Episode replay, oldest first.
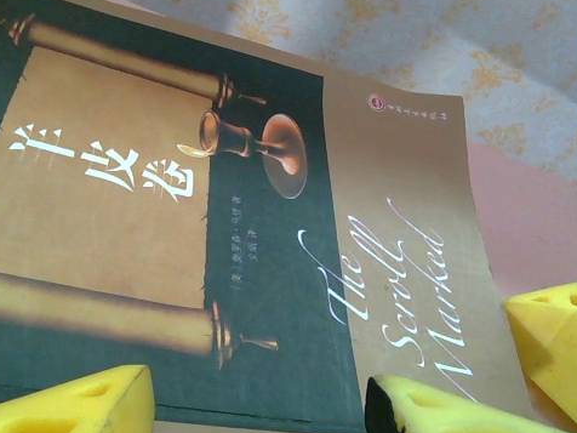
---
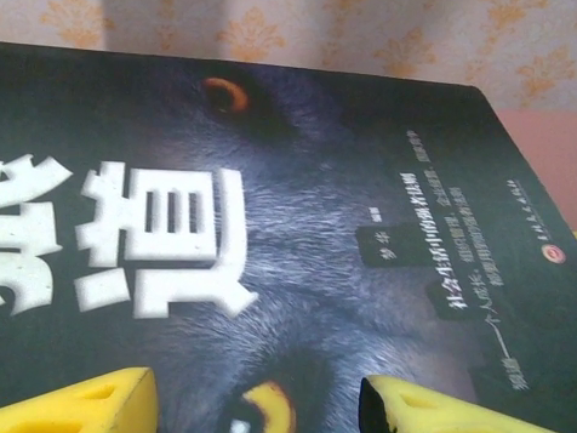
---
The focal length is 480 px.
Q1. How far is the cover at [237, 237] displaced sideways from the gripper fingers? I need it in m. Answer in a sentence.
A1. Compared with the fingertips, the cover at [237, 237] sits off to the side by 0.007 meters left.

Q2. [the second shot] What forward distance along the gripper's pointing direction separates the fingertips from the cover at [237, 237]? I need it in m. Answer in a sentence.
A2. Depth-wise, along the approach, the cover at [237, 237] lies in front of the fingers by 0.051 meters.

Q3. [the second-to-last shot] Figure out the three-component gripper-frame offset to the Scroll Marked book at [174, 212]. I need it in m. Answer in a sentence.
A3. The three-part move needed to put the fingertips on the Scroll Marked book at [174, 212] is 0.024 meters left, 0.017 meters up and 0.051 meters forward.

